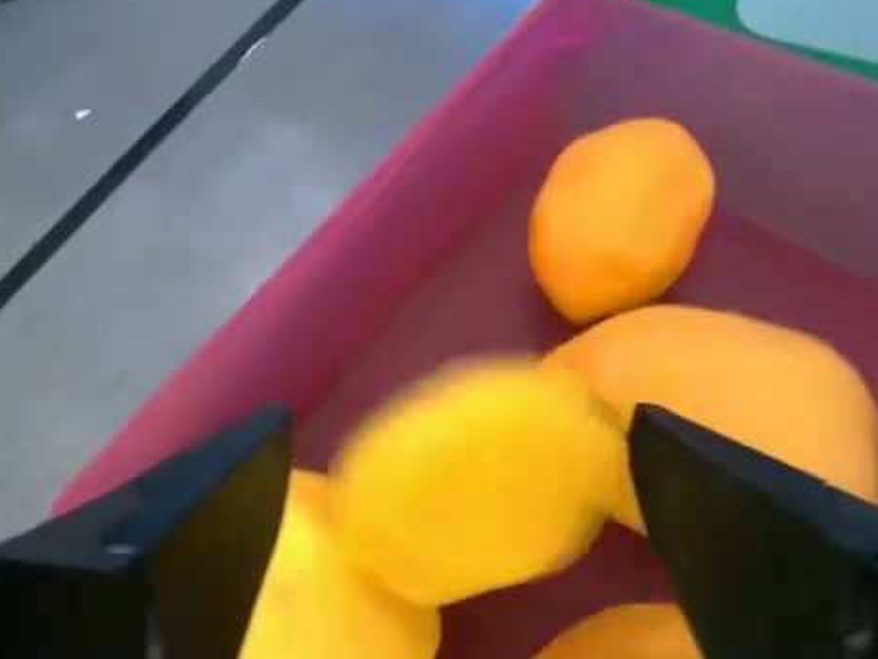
Measure the gap from the fingertips to the yellow lemon seen at [484, 479]. (Unit: meters)
0.036m

